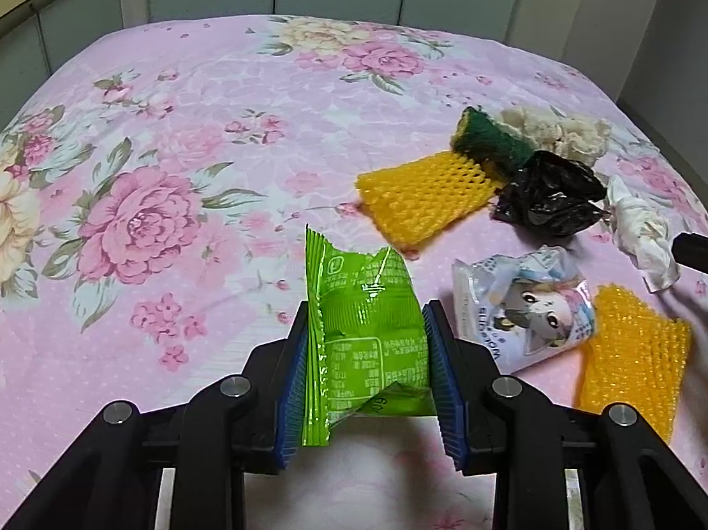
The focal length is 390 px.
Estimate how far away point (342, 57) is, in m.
0.349
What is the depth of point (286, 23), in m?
0.392
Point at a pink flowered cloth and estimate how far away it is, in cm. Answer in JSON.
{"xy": [120, 250], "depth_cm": 17.4}
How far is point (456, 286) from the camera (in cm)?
15.5
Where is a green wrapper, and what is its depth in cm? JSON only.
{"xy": [365, 339], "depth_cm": 9.7}
